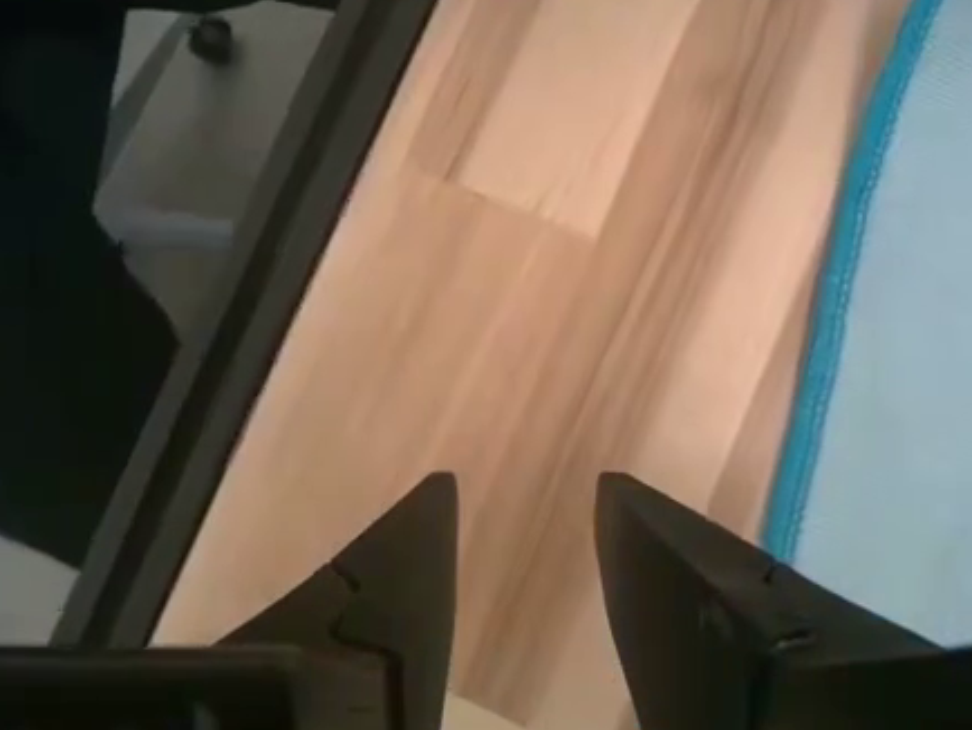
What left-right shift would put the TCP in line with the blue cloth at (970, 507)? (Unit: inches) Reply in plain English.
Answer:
Estimate: 3.7 in to the right.
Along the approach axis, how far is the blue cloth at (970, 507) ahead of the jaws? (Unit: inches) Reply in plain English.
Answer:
1.3 in or so.
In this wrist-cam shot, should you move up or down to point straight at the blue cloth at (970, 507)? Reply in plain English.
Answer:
It has to go down to point at the blue cloth at (970, 507).
